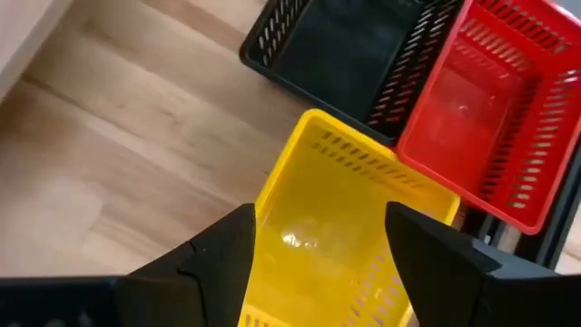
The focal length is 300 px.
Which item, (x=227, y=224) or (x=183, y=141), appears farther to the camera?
(x=183, y=141)

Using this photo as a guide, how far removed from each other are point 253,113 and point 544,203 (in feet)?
0.704

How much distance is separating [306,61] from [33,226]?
22.9cm

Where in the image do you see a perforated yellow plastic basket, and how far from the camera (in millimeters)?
(345, 228), 236 millimeters

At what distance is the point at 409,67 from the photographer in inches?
8.68

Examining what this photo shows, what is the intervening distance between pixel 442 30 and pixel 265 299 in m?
0.234

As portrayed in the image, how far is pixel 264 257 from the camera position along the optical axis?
22.5 centimetres

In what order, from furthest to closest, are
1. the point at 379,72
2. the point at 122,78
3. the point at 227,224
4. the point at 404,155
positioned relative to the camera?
1. the point at 379,72
2. the point at 122,78
3. the point at 404,155
4. the point at 227,224

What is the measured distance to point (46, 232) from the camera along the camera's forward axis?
0.660 feet

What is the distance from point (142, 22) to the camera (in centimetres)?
21.7

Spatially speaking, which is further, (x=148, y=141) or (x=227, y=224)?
(x=148, y=141)

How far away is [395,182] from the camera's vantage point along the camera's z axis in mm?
219

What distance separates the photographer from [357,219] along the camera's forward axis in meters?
0.238

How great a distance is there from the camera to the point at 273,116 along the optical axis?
0.759 feet

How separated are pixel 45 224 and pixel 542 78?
40.6cm

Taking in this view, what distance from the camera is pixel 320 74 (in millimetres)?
238

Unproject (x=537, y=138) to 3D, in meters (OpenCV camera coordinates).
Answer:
(0.189, -0.020, 0.230)

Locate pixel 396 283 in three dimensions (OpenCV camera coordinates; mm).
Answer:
(73, 89, 218)
